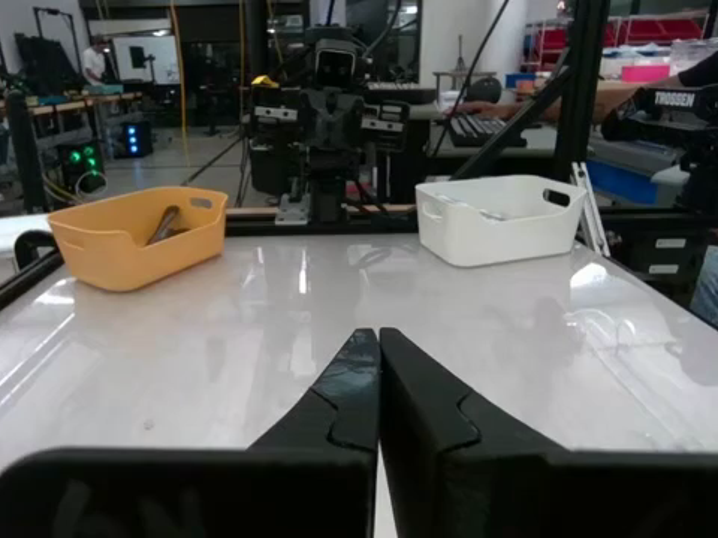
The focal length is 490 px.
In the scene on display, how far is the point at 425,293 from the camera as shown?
567 mm

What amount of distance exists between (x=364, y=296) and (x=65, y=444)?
32.7 cm

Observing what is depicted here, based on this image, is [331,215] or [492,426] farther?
[331,215]

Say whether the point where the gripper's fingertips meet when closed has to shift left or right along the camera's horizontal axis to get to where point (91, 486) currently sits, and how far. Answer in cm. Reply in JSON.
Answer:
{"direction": "left", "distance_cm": 2.3}

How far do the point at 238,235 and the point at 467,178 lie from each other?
36.8 cm

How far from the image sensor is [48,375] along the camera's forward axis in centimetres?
41.4

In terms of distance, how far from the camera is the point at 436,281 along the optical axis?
1.962 feet

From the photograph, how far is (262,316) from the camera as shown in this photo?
0.517m

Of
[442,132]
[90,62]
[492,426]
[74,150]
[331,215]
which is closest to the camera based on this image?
[492,426]

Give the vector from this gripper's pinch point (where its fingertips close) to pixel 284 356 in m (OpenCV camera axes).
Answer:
(-0.072, 0.061, 0.337)

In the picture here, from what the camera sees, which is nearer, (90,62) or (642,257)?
(642,257)

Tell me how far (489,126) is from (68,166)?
2855 mm

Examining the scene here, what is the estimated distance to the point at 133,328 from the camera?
492mm

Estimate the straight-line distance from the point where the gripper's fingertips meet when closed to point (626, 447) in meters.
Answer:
0.311

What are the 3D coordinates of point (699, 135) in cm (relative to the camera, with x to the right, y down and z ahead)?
(51.7, -20.4, 76.8)

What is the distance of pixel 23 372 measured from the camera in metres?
0.418

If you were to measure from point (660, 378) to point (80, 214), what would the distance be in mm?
665

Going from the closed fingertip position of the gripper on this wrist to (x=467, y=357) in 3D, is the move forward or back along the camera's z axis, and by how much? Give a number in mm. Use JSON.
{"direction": "forward", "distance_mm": 335}

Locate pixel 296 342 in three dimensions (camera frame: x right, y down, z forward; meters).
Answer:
(-0.061, 0.072, 0.469)

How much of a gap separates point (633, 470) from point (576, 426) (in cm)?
36.7

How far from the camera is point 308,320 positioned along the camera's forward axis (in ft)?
1.664

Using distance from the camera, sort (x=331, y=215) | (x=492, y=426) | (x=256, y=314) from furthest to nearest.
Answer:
1. (x=331, y=215)
2. (x=256, y=314)
3. (x=492, y=426)

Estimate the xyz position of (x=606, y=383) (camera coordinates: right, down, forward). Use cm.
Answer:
(20.3, 9.4, 41.0)

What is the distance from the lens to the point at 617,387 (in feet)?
1.325

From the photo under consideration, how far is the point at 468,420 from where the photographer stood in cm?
6.6

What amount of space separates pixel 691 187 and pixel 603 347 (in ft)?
1.733

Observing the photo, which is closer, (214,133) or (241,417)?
(241,417)
